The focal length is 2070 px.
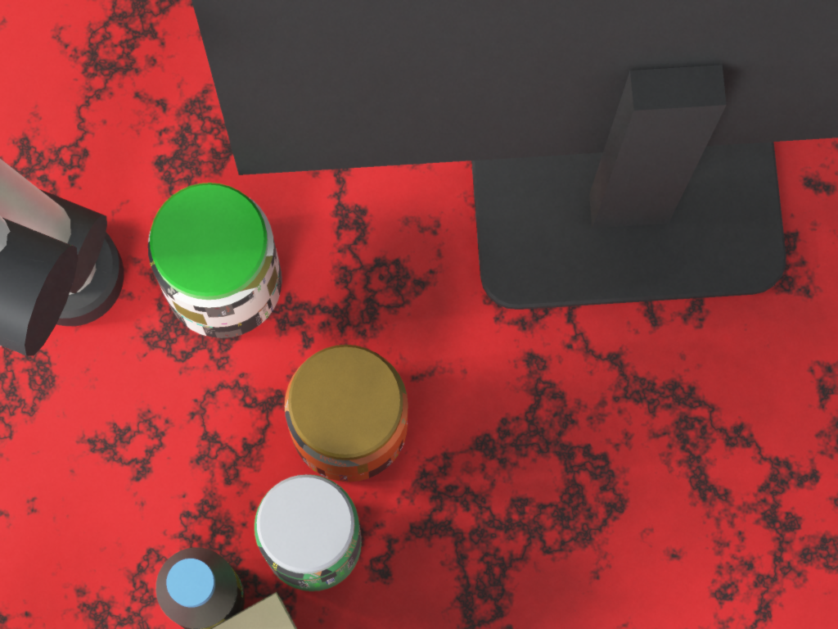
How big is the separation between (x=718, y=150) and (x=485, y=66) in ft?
1.12

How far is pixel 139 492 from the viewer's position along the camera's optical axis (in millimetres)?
1451

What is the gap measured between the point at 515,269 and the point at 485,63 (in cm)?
30.0

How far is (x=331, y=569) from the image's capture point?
1.34 meters

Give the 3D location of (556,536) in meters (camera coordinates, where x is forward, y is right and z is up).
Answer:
(1.447, 0.096, -0.155)

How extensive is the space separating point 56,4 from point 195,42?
0.11m

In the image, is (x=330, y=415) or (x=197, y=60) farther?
(x=197, y=60)

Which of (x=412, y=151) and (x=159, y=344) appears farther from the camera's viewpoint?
(x=159, y=344)

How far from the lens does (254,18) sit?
3.628 feet

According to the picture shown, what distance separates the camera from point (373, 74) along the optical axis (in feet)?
3.96

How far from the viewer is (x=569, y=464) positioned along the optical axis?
1458 millimetres

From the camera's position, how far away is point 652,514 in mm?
1451

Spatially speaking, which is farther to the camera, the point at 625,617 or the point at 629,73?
the point at 625,617

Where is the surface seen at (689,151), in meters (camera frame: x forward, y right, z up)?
(1.312, 0.171, 0.104)

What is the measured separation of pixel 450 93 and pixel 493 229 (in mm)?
246

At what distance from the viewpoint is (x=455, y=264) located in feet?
4.88

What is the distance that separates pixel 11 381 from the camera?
4.814 ft
